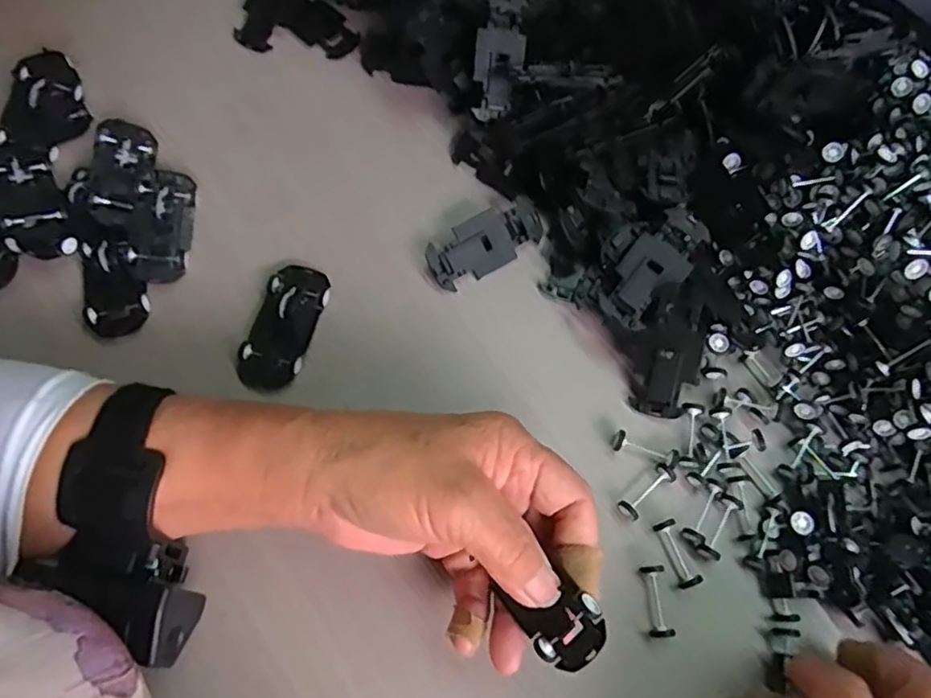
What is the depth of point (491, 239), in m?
0.33
